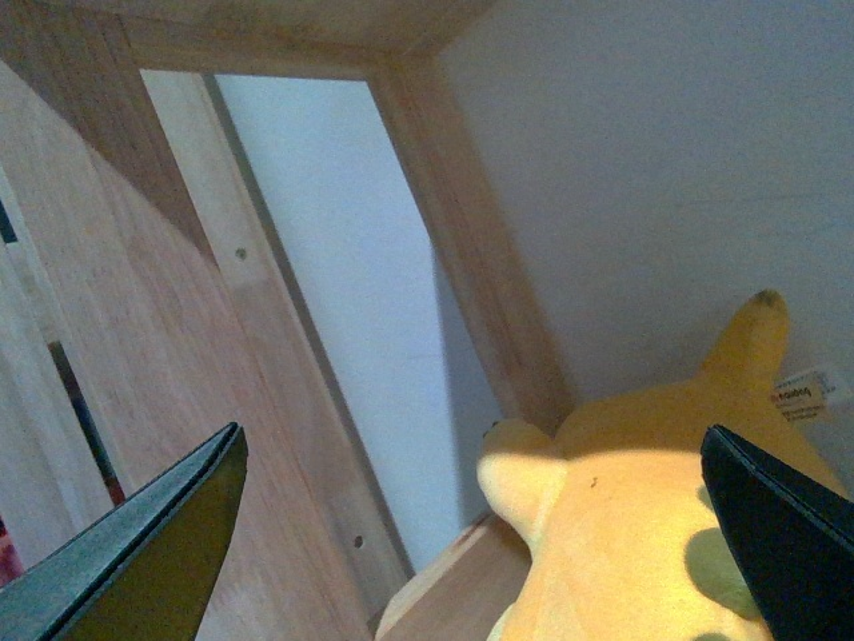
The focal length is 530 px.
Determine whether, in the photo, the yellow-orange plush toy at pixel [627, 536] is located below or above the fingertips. Below
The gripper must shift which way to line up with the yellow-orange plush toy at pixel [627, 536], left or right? Right
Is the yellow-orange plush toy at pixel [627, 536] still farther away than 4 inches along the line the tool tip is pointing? No
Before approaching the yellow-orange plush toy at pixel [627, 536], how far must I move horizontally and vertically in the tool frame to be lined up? 2.3 inches right, 3.0 inches down
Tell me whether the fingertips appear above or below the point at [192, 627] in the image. Above
